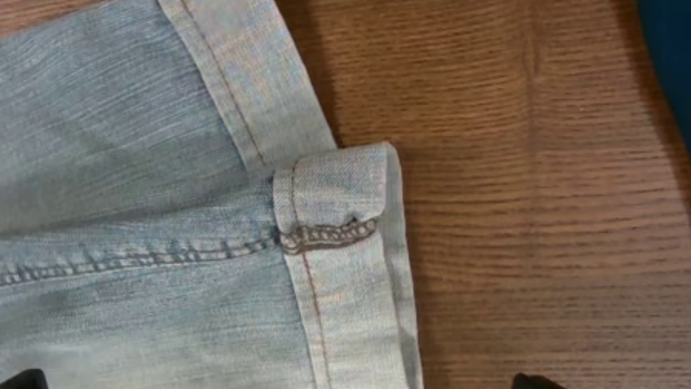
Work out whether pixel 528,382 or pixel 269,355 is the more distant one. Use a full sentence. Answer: Ranking pixel 528,382 and pixel 269,355 by depth, the farther comes out as pixel 269,355.
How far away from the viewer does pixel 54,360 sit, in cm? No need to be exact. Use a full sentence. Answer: In this image, the depth of pixel 54,360 is roughly 19 centimeters.
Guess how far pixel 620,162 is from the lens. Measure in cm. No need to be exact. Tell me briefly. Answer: The camera's distance to pixel 620,162 comes out to 18 centimeters.
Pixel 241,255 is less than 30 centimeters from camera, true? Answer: Yes.
